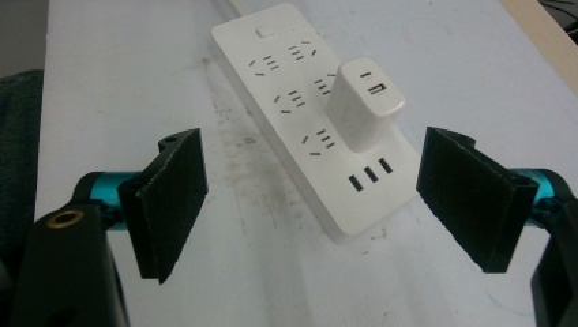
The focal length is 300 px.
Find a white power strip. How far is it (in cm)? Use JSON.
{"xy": [349, 160], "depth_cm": 21.7}
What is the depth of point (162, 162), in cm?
8.3
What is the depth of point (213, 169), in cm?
23.7
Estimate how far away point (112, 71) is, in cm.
26.9
